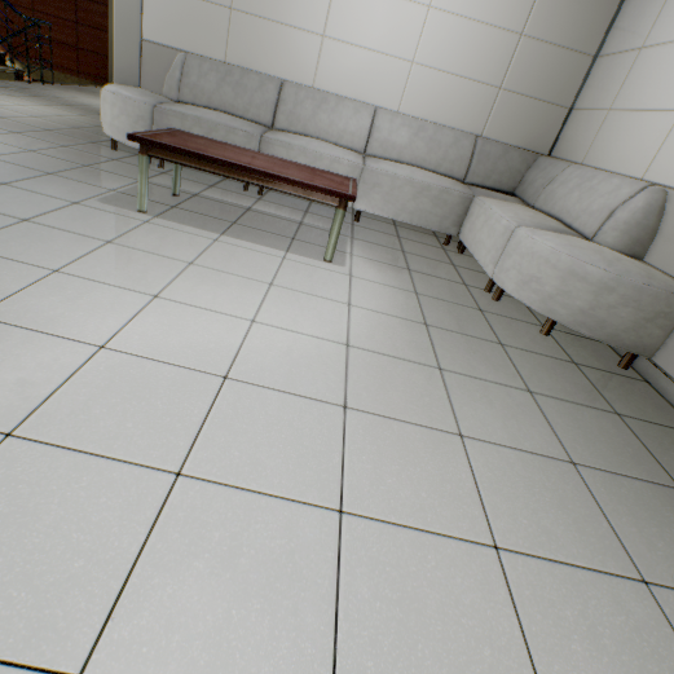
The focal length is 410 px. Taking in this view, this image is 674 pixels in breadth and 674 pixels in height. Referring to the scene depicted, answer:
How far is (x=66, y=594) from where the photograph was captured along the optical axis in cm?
90

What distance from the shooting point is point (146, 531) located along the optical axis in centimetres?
106

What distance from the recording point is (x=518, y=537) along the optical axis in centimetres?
138

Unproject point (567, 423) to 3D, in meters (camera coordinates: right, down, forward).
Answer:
(1.12, 0.42, 2.06)

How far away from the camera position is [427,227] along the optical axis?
4426mm

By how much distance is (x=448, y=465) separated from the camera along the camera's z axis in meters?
1.58

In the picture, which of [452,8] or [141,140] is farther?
[452,8]

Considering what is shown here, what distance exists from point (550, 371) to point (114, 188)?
351 centimetres

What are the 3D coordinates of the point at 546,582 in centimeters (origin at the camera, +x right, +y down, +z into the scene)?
(62, 73, 126)

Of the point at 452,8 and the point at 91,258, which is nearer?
the point at 91,258

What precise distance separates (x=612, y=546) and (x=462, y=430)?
61 centimetres

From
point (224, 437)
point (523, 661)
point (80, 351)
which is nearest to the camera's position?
point (523, 661)

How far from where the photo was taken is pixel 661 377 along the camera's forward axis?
2.69 meters

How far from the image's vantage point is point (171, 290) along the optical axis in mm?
2144

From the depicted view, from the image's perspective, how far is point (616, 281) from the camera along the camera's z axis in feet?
8.57

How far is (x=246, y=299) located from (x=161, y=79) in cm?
388

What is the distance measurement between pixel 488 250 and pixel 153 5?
170 inches

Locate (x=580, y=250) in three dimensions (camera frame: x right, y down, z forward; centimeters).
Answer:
(159, -57, 276)

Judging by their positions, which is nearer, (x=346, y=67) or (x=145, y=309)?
(x=145, y=309)

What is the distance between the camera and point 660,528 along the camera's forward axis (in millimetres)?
1599

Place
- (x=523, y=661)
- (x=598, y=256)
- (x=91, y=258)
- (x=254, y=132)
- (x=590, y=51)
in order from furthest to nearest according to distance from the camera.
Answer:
(x=590, y=51)
(x=254, y=132)
(x=598, y=256)
(x=91, y=258)
(x=523, y=661)

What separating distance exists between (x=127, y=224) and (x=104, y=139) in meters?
2.90

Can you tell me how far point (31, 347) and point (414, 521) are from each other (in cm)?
150
